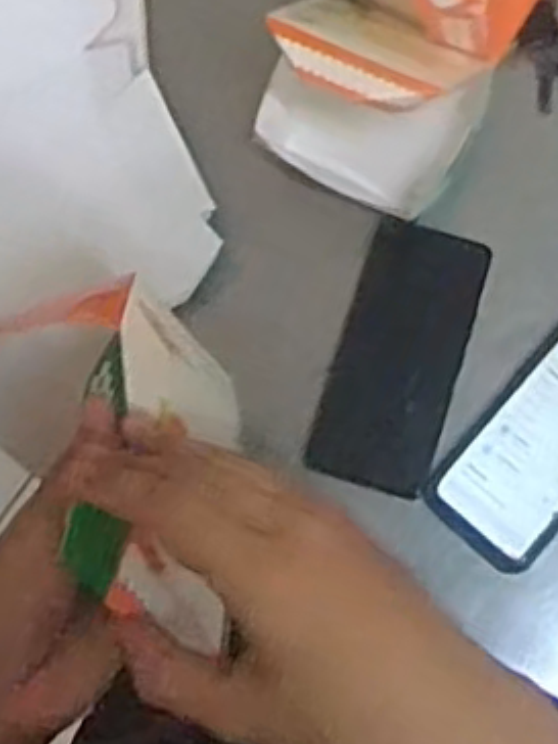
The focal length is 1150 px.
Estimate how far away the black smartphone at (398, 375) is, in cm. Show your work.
Opposite edges: (433, 228), (358, 486)
Actual size parallel to the image plane ≈ 17.1 cm
Size in the image = √((433 - 358)² + (486 - 228)²) = 269 px
Distance from the camera = focal length × actual size / size in the image = 1150 × 17.1 / 269 = 73.1 cm
